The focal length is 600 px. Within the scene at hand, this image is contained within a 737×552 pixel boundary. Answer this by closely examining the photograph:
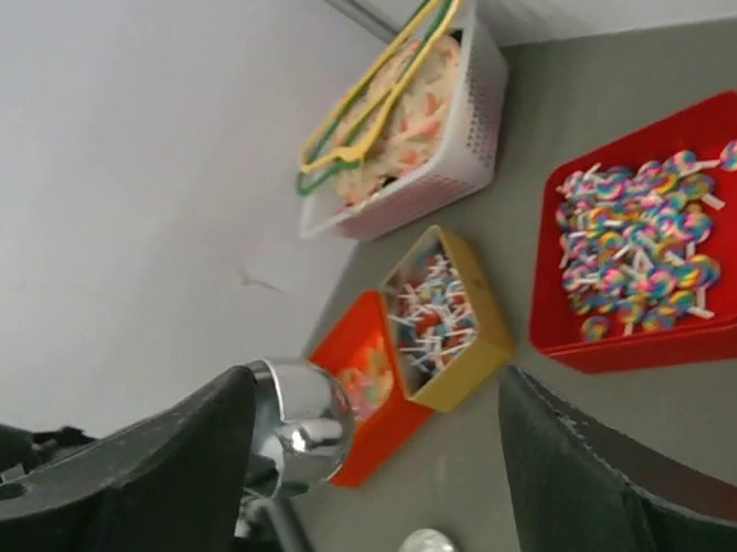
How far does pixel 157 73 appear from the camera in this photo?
2.889 feet

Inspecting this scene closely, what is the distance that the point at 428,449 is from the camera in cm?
63.6

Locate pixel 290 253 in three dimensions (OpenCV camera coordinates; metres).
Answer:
(-0.133, -0.038, 1.031)

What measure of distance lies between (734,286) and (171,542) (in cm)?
44.4

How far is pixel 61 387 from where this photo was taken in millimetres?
947

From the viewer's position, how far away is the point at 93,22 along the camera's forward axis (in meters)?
0.833

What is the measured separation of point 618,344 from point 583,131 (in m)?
0.287

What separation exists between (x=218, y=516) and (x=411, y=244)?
2.422 feet

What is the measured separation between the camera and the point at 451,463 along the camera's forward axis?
59.8 centimetres

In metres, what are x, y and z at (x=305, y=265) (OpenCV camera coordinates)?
(-0.109, -0.018, 1.047)

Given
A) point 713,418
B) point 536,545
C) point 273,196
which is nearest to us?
point 536,545

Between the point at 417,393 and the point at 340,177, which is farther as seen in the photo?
the point at 340,177

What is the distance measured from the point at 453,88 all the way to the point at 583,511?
0.673 m

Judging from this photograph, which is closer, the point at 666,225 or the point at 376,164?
the point at 666,225

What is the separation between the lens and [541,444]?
0.108 m

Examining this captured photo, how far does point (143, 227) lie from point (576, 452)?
0.926 m

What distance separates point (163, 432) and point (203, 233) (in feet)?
2.975

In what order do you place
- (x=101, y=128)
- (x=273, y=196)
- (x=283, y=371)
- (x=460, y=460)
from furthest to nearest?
(x=273, y=196)
(x=101, y=128)
(x=460, y=460)
(x=283, y=371)

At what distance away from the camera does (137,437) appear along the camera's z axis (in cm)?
9.5

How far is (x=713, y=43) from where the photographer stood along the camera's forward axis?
1.717 ft

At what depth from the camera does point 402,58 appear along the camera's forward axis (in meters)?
0.766

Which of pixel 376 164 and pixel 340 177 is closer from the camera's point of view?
pixel 376 164

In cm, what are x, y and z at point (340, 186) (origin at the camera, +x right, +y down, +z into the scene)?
(-4.1, -13.3, 89.5)
